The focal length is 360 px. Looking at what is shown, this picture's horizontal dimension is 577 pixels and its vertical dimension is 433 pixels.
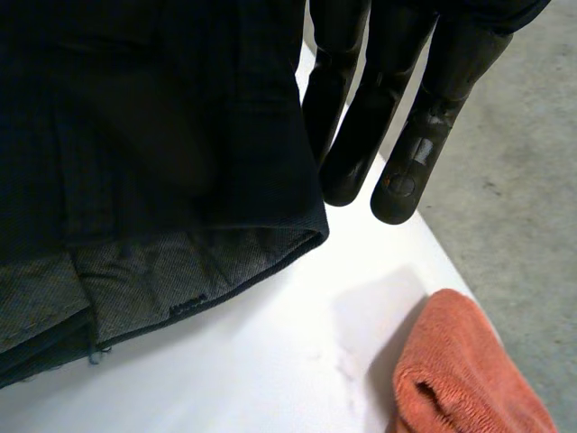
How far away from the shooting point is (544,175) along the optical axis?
0.478m

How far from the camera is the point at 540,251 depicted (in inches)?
19.83

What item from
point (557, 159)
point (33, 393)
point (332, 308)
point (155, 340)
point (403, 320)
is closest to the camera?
point (33, 393)

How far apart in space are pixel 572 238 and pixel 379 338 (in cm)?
37.7

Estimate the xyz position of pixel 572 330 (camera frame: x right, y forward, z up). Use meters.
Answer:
(0.417, 0.512, -0.170)

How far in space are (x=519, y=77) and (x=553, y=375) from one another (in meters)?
0.447

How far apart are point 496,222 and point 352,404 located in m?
0.412

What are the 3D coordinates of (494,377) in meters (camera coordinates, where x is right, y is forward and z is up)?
(0.175, 0.295, -0.138)

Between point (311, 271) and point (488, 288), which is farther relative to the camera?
point (488, 288)

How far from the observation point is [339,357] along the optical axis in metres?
0.242

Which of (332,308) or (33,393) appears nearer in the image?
(33,393)

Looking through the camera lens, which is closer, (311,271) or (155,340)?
(155,340)

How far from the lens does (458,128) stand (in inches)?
20.15

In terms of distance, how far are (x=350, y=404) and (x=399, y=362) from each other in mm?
42

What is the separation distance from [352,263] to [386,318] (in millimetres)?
57

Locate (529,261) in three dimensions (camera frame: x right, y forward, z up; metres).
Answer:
(0.357, 0.514, -0.069)

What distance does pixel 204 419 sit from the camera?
0.156m

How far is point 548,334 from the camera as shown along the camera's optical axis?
52.8 centimetres

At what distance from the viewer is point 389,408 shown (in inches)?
10.04

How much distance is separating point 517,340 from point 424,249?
0.769ft

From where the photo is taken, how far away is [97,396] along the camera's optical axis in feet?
0.432

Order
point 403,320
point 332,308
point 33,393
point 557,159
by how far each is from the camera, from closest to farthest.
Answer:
point 33,393, point 332,308, point 403,320, point 557,159

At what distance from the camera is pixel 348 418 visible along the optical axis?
22.0cm
